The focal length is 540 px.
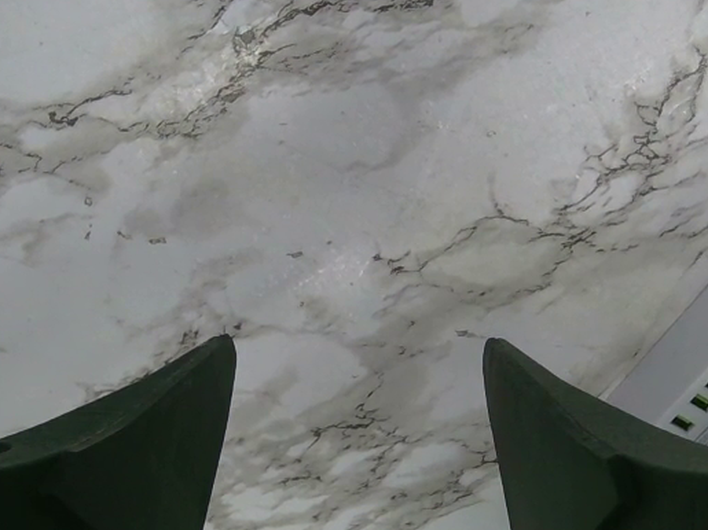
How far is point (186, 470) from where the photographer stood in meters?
0.112

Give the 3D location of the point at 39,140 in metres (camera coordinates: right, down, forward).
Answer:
(-0.113, -0.045, 0.200)

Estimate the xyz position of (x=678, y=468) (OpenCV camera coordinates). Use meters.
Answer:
(0.037, 0.023, 0.058)

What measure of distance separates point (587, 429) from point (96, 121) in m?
0.190

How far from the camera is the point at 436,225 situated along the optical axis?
219mm

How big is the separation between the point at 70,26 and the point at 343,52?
3.61 inches

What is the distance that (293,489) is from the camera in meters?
0.268

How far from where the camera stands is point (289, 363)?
0.240m

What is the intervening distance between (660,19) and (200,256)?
0.646 feet

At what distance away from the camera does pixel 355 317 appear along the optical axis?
233 mm

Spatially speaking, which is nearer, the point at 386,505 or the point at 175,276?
the point at 175,276

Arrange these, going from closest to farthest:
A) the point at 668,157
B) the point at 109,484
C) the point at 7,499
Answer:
the point at 7,499 < the point at 109,484 < the point at 668,157

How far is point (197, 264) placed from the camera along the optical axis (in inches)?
8.69

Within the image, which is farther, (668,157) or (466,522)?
(466,522)

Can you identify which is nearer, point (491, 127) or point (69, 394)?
point (491, 127)

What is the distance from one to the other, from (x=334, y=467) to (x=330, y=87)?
0.177 metres

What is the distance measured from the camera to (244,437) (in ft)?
0.832

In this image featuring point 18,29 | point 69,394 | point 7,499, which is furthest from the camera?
point 69,394

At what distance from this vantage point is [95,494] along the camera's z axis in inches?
3.06

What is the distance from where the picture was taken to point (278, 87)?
197 millimetres

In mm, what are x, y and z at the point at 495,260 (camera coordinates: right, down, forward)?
(60, -2, 227)

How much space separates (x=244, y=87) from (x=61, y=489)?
0.157m

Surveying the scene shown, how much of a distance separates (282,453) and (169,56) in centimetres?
17.9
